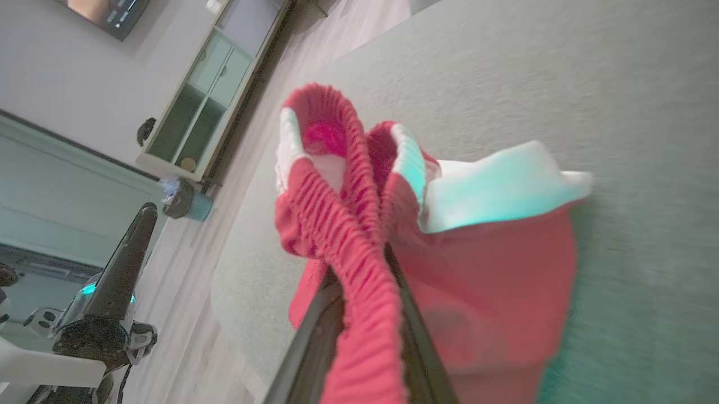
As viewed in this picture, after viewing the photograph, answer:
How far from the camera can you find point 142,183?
2.188 meters

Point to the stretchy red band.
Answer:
[336, 235]

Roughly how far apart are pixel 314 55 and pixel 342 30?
0.769ft

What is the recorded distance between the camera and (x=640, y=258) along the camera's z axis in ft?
0.363

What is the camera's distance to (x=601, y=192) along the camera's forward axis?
0.418 ft

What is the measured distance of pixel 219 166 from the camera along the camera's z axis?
228.0cm

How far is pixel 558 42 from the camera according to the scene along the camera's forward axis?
170 mm

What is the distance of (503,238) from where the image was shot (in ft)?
0.416

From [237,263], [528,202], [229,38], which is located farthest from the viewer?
[229,38]

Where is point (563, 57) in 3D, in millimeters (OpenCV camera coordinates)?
(125, -102, 164)

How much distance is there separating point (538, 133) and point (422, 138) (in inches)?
3.40

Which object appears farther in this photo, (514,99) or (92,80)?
(92,80)

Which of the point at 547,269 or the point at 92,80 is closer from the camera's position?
the point at 547,269

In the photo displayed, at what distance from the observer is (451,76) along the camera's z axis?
0.228m

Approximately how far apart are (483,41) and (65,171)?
2.775m

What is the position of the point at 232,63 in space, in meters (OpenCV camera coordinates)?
(-0.910, -1.152, 1.951)

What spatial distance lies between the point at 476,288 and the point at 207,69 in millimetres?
2306

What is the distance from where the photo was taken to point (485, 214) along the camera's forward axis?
0.114 meters
